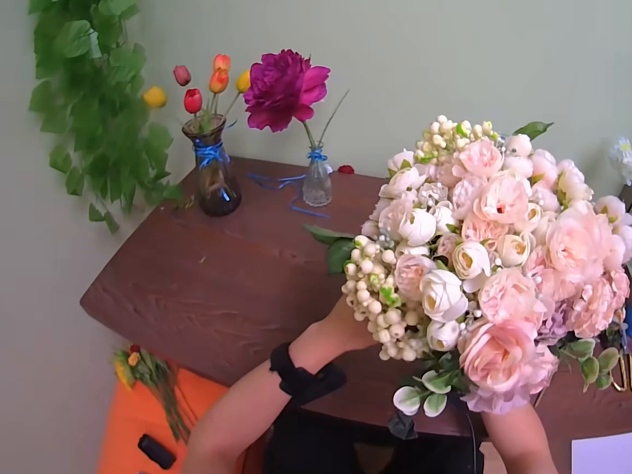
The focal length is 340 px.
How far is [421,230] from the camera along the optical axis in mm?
223

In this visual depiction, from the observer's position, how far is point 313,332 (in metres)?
0.352

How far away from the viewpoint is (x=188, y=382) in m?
0.804

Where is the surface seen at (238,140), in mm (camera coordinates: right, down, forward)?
(-232, -271, 934)

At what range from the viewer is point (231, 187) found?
763 mm

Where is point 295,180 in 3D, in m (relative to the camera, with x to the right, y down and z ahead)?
(-0.052, -0.139, 0.832)

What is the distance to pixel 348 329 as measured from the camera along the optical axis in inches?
13.75

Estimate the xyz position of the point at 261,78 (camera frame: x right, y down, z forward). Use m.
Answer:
(-0.100, -0.261, 0.516)

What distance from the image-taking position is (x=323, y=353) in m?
0.338

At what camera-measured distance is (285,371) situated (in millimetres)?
326

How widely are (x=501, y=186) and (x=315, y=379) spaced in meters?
0.275

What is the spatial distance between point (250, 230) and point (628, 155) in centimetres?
84.8

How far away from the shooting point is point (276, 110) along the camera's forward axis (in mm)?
508

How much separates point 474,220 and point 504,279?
5.0 centimetres

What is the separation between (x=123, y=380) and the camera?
760 mm
